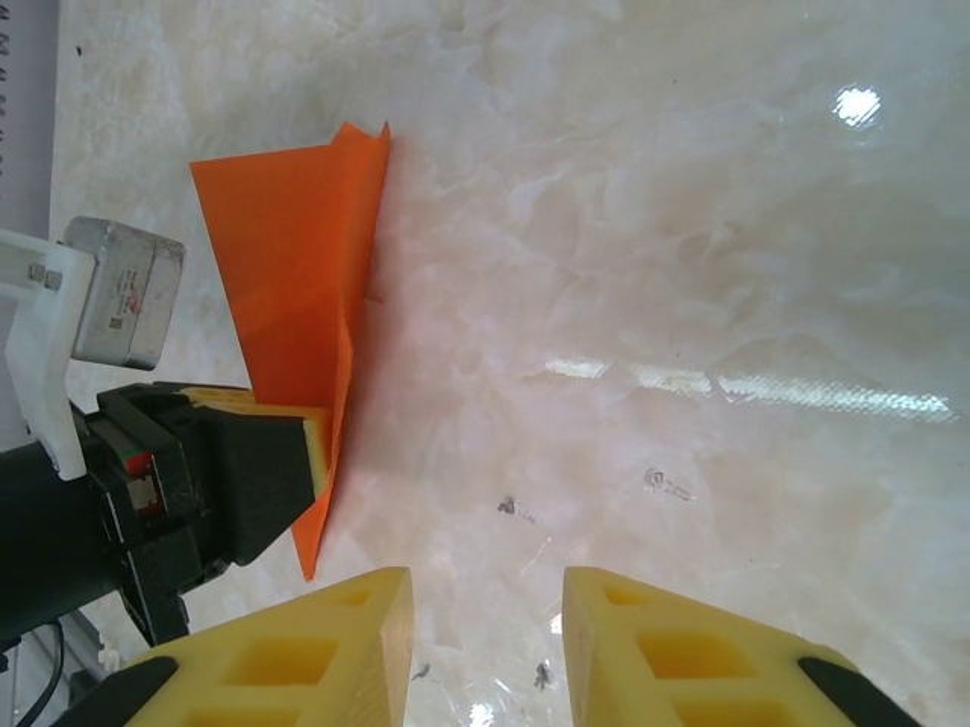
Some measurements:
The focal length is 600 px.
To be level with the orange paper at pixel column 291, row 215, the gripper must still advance 17.1 centimetres.
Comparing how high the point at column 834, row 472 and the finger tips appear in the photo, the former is higher.
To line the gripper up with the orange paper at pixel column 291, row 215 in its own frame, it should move 7.7 centimetres left and 2.5 centimetres up.
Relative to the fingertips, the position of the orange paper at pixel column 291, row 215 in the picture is higher.
